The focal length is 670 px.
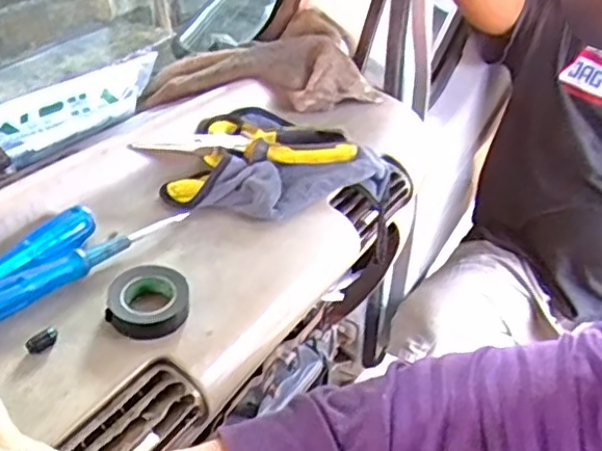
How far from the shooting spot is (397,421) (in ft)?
0.964

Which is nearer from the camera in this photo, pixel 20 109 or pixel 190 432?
pixel 190 432

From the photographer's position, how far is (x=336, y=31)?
0.696 m

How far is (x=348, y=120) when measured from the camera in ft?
2.192

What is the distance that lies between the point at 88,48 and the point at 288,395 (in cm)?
150.2

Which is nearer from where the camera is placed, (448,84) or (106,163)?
(106,163)

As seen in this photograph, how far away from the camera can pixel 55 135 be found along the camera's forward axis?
59.4 cm

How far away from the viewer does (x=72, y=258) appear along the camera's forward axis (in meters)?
0.472

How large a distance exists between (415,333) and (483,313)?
16.2 cm

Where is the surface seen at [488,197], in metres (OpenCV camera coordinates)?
(0.332, -0.049, 1.217)

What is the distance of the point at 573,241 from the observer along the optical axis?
4.127 ft

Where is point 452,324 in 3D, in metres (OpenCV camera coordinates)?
(0.248, 0.162, 1.117)

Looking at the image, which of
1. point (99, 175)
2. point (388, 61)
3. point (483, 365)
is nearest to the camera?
point (483, 365)

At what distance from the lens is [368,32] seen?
0.730 meters

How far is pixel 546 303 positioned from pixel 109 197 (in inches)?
36.68

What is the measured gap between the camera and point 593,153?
3.488ft

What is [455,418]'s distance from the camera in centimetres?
29.4

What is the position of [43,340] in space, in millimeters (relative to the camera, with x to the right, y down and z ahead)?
(-169, 75, 433)

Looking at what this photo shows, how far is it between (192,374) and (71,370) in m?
0.078

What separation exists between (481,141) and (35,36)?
1.505 m

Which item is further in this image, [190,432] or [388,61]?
[388,61]

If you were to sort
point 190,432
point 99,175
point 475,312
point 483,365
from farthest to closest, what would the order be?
1. point 475,312
2. point 99,175
3. point 190,432
4. point 483,365

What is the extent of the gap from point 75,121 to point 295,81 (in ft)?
0.698
